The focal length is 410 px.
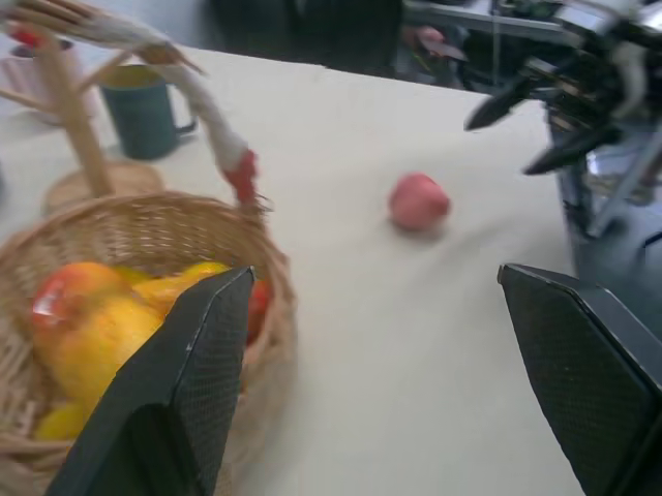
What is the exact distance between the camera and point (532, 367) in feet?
0.28

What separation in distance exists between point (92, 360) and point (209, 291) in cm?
15.6

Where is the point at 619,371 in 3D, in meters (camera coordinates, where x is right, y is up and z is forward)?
(0.044, -0.018, 0.061)

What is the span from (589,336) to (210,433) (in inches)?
2.56

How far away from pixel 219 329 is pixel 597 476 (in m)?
0.07

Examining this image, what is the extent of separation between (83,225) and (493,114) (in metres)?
0.36

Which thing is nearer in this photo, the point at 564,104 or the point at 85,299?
the point at 85,299

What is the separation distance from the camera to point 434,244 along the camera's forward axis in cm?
42.2

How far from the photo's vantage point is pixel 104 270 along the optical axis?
23.8 centimetres

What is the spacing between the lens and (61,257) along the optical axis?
295 mm

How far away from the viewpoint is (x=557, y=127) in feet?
1.09

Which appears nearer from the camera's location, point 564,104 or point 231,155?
point 231,155

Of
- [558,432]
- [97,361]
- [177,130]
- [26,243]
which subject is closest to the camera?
[558,432]

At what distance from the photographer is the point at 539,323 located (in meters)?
0.08

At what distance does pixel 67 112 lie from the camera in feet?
1.28

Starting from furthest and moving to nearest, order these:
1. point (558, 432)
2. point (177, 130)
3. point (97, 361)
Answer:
point (177, 130) → point (97, 361) → point (558, 432)

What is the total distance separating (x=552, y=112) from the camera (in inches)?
13.10

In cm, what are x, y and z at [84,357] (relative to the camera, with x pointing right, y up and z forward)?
(-11.9, -5.2, 19.8)

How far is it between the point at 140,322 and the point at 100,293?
1.22 inches

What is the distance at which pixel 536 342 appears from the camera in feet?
0.28

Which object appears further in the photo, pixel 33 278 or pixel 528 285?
pixel 33 278

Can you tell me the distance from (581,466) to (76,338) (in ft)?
0.71

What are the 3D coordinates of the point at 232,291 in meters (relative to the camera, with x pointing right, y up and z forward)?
(-0.020, -0.009, 0.085)
